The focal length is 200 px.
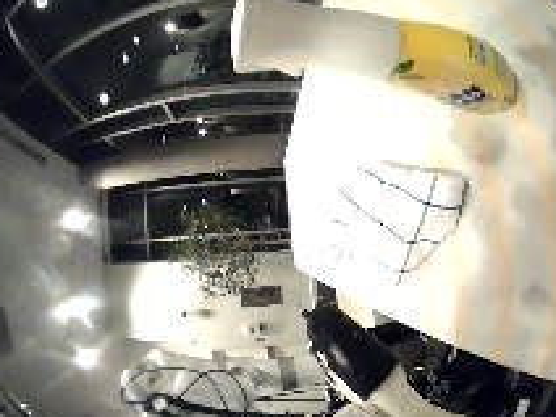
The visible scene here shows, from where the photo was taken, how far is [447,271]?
0.206 metres

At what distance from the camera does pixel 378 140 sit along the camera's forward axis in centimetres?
35.8

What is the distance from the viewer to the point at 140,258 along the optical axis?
10.253 feet

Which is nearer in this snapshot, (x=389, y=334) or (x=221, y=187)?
(x=389, y=334)

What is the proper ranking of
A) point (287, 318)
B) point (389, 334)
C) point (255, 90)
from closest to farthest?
point (389, 334)
point (255, 90)
point (287, 318)

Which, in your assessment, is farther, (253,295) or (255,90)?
(253,295)

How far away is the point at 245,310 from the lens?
3.057 meters

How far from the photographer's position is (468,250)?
0.174 m

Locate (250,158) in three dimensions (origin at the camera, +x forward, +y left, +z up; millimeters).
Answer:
(3009, 424, 762)

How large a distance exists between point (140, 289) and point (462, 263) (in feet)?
13.100

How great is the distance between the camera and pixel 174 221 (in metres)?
3.341

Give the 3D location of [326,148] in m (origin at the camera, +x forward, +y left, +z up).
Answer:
(0.671, -0.167, 0.212)

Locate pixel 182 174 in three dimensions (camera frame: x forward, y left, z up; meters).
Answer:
(2.920, 1.477, 0.532)

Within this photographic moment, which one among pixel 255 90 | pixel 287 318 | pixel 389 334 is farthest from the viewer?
pixel 287 318

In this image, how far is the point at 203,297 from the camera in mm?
3032

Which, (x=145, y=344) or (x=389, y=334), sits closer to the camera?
(x=389, y=334)

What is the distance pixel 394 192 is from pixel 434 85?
0.153 meters

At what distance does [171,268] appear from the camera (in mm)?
3073

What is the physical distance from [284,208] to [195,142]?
6.088 feet

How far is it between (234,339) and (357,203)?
349.4 cm

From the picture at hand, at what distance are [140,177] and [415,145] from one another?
350.7 centimetres

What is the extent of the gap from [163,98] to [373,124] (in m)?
2.715

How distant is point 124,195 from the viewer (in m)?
3.307
